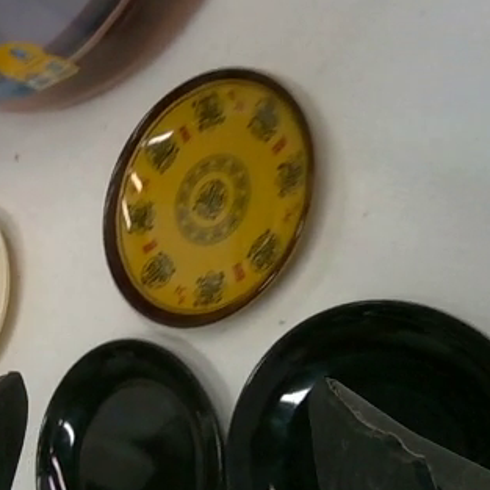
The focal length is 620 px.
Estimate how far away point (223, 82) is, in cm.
35.6
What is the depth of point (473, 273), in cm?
26.4
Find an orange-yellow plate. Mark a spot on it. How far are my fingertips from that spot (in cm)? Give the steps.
Where the fingertips would meet: pixel (167, 391), depth ≈ 14.9 cm
Orange-yellow plate: pixel (212, 187), depth ≈ 36.2 cm
Ahead = object depth - fingertip depth = 36.2 - 14.9 = 21.3 cm
Right of the fingertips ≈ 1.7 cm
Down from the fingertips ≈ -9.6 cm
Straight-line distance = √(ahead² + right² + down²) = √(21.3² + 1.7² + (-9.6)²) = 23.4 cm
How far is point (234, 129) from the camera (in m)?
0.358
